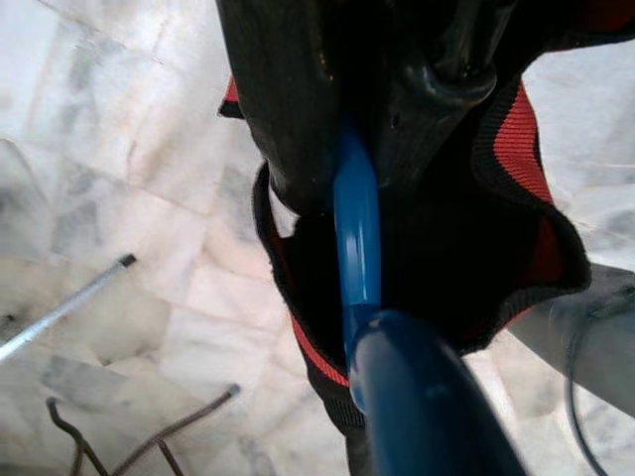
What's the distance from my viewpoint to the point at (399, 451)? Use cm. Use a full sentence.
The range from the camera to the point at (399, 451) is 4.6 centimetres.

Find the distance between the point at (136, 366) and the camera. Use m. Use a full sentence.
The point at (136, 366) lies at roughly 1.098 metres from the camera.

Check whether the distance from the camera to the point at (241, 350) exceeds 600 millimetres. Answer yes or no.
Yes

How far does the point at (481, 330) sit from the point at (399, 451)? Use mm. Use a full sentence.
Between the point at (399, 451) and the point at (481, 330), the distance is 60 millimetres.

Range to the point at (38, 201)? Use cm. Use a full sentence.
In this image, the depth of the point at (38, 201) is roughly 91.9 centimetres.

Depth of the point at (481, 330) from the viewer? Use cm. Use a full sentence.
The point at (481, 330) lies at roughly 9.8 centimetres from the camera.

